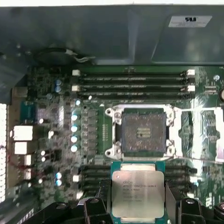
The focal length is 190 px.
* **true width of the socket seen at (143,132):** 58 mm
* **depth to the socket seen at (143,132):** 247 mm
* **camera range to the cpu seen at (137,192):** 149 mm
